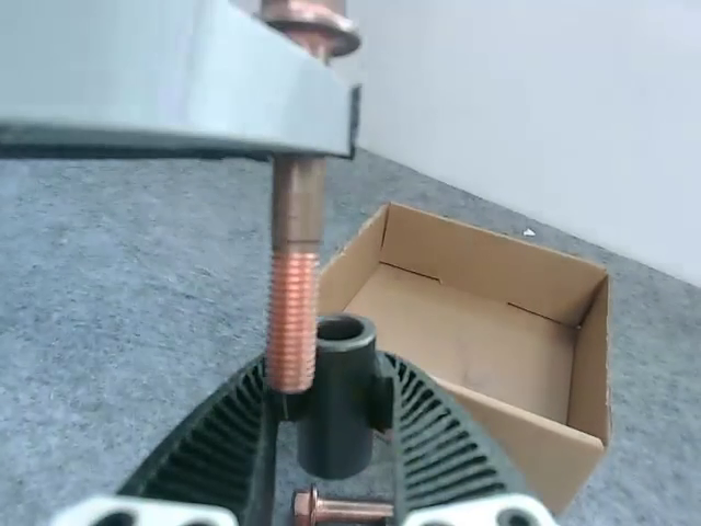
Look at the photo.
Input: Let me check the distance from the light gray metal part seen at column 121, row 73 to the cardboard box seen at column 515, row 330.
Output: 31.8cm
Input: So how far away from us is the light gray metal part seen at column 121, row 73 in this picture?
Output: 5.0cm
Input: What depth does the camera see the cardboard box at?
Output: 33.4cm
